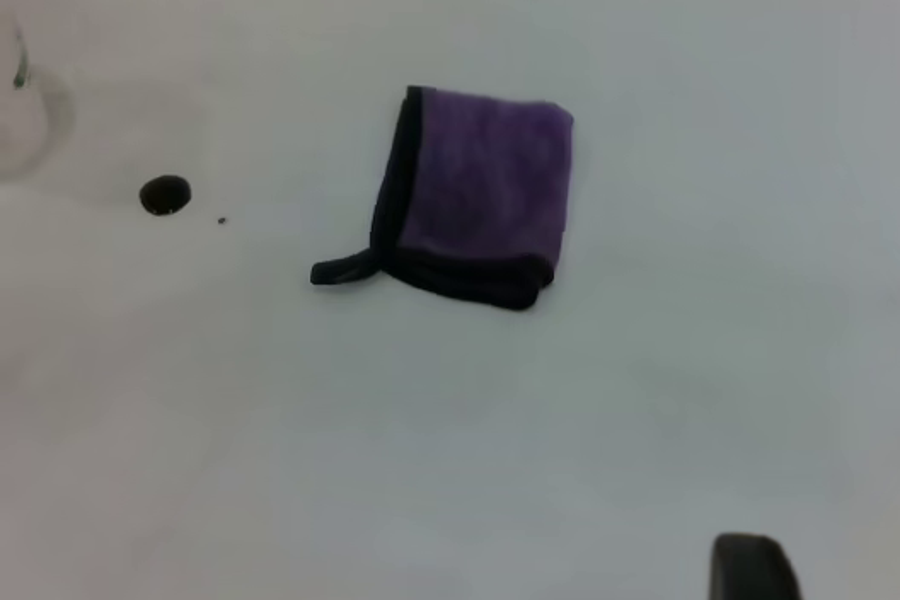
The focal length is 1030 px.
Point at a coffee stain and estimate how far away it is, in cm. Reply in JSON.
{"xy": [164, 195], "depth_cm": 58.1}
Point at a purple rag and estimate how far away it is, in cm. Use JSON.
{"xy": [476, 195], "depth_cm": 58.1}
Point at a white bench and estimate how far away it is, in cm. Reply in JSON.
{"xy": [766, 246], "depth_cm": 59.5}
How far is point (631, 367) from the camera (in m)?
0.55
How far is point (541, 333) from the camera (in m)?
0.56
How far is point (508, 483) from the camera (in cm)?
51.6
